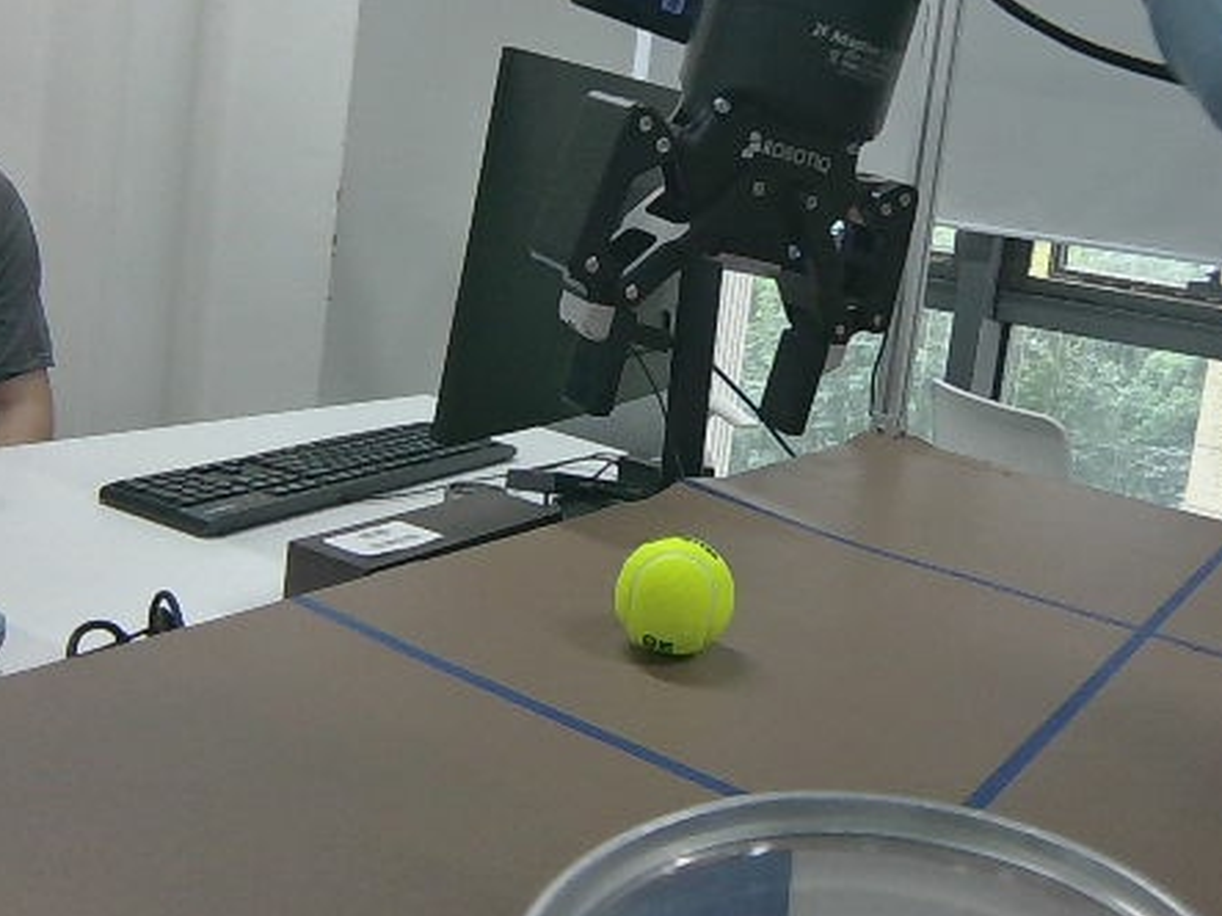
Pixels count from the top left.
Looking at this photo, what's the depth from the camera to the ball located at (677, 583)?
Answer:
72.0 cm.
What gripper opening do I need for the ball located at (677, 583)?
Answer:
Approximately 6.6 cm.
